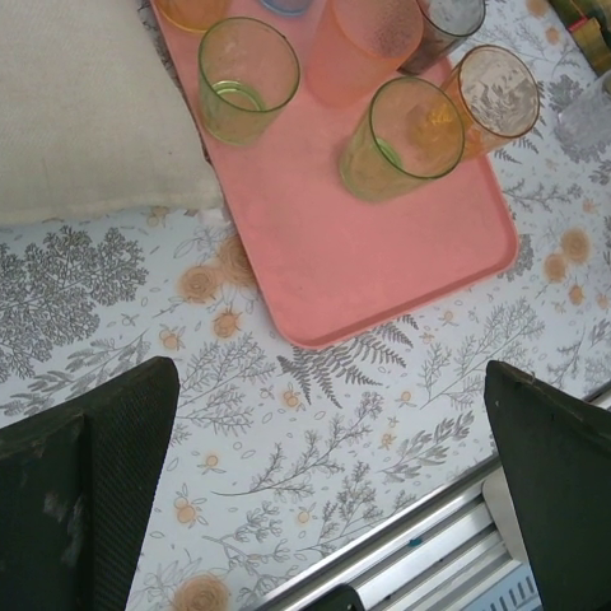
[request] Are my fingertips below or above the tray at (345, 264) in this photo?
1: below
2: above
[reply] 1
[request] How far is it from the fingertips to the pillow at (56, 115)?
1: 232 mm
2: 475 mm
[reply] 1
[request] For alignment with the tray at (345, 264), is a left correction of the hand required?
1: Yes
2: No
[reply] 2
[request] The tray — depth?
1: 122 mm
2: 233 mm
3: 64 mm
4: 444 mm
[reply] 4
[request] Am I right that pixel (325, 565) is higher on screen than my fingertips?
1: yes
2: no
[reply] 2
